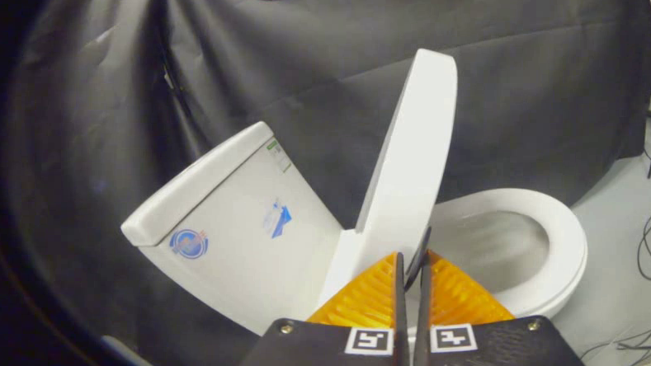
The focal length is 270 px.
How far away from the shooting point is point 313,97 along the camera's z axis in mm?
726

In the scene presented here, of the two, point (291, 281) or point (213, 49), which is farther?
point (213, 49)

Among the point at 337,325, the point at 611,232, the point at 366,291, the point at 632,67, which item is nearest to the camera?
the point at 337,325

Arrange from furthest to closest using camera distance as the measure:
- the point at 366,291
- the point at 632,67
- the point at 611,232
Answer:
the point at 611,232 > the point at 632,67 > the point at 366,291

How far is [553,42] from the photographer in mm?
396

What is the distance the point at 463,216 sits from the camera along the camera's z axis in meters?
0.47

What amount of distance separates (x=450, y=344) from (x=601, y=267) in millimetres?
799

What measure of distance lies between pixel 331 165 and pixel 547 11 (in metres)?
0.80

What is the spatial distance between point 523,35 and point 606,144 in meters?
0.50

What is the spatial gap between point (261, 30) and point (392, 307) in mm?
808

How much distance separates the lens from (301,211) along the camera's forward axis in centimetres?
53.7

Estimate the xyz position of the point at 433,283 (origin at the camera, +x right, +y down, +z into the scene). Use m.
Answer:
(0.044, 0.053, 0.106)

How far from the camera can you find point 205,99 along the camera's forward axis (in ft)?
2.32

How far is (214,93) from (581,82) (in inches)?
40.93

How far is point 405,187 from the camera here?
13.2 centimetres

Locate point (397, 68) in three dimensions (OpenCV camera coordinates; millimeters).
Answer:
(164, -327, 597)

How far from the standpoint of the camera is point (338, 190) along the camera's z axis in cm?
89.8

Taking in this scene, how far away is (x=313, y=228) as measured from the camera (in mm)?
547

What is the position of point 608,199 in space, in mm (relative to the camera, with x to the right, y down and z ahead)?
(956, 114, 555)

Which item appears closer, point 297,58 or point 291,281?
point 291,281

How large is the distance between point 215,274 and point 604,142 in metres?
1.03

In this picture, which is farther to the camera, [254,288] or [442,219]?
[442,219]

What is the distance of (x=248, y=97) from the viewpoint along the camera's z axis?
2.582 ft
